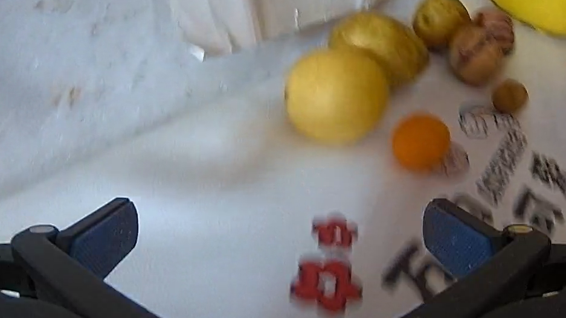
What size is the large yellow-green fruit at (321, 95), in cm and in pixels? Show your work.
True size ≈ 6.0 cm
Opposite edges: (285, 95), (388, 95)
Size in pixels = 388 − 285 = 103 px
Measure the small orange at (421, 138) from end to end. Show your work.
True size ≈ 3.3 cm
Opposite edges: (421, 113), (421, 171)
Size in pixels = 171 − 113 = 58 px
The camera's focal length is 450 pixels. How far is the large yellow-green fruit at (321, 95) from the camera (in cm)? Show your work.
Depth = focal length × true size ÷ size in pixels = 450 × 6.0 ÷ 103 = 26.2 cm
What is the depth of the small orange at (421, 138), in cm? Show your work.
Depth = focal length × true size ÷ size in pixels = 450 × 3.3 ÷ 58 = 25.6 cm
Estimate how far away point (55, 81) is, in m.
0.193
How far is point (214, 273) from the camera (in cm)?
17.8
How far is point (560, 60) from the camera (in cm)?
42.3
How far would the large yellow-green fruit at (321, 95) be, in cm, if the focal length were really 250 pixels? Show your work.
Depth = focal length × true size ÷ size in pixels = 250 × 6.0 ÷ 103 = 14.6 cm
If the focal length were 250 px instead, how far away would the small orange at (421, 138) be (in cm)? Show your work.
Depth = focal length × true size ÷ size in pixels = 250 × 3.3 ÷ 58 = 14.2 cm
